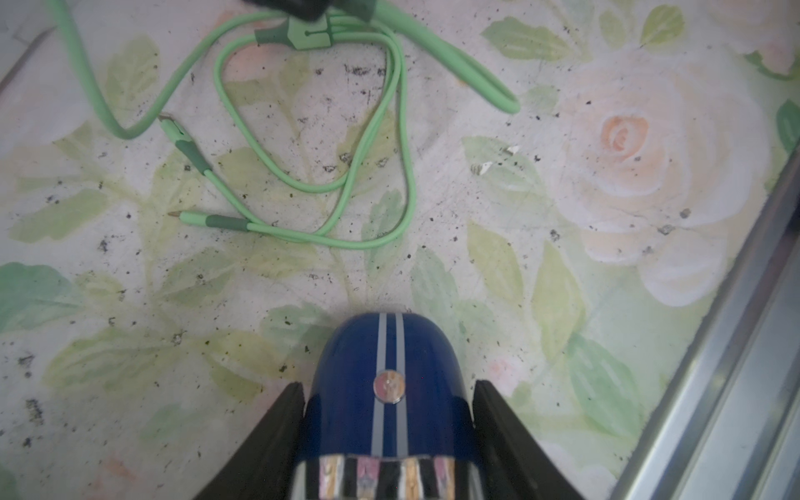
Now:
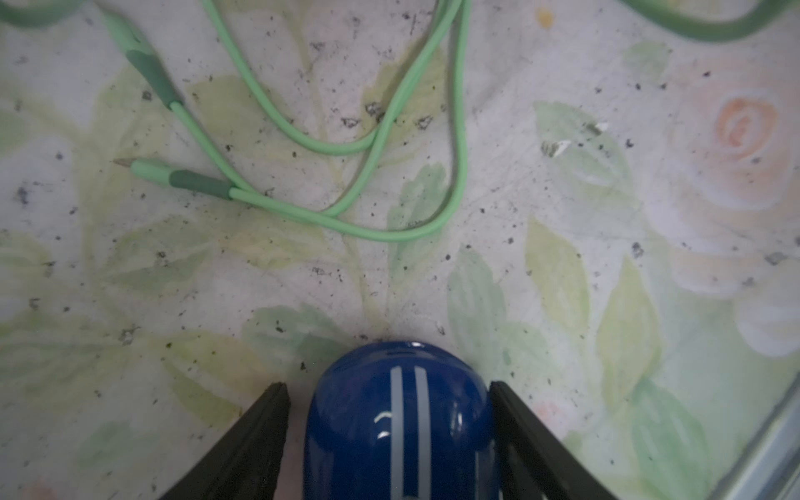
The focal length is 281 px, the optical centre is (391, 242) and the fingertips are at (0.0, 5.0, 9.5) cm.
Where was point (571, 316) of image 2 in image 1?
[509, 291]
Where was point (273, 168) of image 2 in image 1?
[276, 206]
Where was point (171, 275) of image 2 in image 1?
[207, 290]
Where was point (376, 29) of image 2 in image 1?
[343, 103]
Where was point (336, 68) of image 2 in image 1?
[317, 133]
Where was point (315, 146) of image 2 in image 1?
[305, 187]
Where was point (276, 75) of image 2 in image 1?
[275, 143]
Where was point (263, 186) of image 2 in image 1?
[270, 219]
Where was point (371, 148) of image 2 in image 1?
[345, 184]
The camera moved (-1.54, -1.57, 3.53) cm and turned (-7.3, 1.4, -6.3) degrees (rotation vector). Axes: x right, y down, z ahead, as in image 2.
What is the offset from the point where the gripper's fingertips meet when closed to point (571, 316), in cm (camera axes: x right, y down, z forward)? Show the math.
Match in image 1: (509, 291)
Lens distortion: small
With the camera's turn undone = (509, 291) rotated by (7.3, -1.4, 6.3) degrees = (495, 266)
Shift in x = 495 - 571 = -76 px
Pixels from centre = 495 - 391 = 104 px
Depth = (focal length * move right - pixels from centre * move ahead) / shift = (281 * (-1.54) - 104 * 3.53) / (-76) = (-432.74 - 367.12) / (-76) = -799.86 / (-76) = 10.5 cm
Right of the camera ≈ 6.7 cm
Down from the camera ≈ 2.6 cm
From the fingertips = (right, down, depth) - fingertips = (6.7, 2.6, 10.5) - (0.0, 5.0, 9.5) = (6.7, -2.4, 1.0) cm
Between the fingers? no
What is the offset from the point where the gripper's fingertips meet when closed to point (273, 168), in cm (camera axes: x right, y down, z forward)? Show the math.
Match in image 1: (276, 206)
Lens distortion: small
With the camera's turn undone = (276, 206) rotated by (7.3, -1.4, 6.3) degrees = (271, 155)
Shift in y = 155 - 168 = -13 px
Pixels from centre = 155 - 242 = -87 px
Depth = (focal length * move down - pixels from centre * move ahead) / shift = (281 * (-1.57) - (-87) * 3.53) / (-13) = (-441.17 - (-307.11)) / (-13) = -134.06 / (-13) = 10.3 cm
Right of the camera ≈ -4.3 cm
Down from the camera ≈ -2.5 cm
From the fingertips = (right, down, depth) - fingertips = (-4.3, -2.5, 10.3) - (0.0, 5.0, 9.5) = (-4.3, -7.5, 0.8) cm
Between the fingers? no
